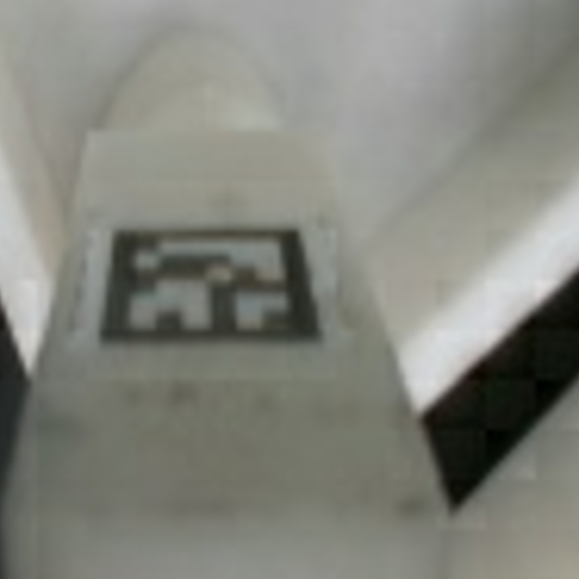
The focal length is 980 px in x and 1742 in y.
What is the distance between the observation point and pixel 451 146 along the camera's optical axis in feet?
0.556

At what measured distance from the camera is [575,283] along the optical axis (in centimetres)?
18.2

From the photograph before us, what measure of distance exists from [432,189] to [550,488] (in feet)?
0.116

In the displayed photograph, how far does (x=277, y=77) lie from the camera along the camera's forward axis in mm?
162

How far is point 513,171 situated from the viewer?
16.2cm

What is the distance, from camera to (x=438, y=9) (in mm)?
165

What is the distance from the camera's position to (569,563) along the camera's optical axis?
6.57 inches

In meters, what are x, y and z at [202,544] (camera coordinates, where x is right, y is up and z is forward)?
(-0.006, -0.010, 0.066)

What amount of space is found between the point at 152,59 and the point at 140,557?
3.87 inches

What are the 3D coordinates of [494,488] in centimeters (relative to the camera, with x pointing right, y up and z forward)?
(3.6, -2.0, 18.4)

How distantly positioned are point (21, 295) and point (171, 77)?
3.3 cm

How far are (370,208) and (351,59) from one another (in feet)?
0.049

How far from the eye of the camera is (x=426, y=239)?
6.57 inches

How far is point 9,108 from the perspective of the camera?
14.6cm

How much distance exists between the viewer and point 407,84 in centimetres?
16.6

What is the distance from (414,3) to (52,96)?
6.0 centimetres

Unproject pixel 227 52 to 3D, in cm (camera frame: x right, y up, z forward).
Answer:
(-1.0, 2.2, 16.0)

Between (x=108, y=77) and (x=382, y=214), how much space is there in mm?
48
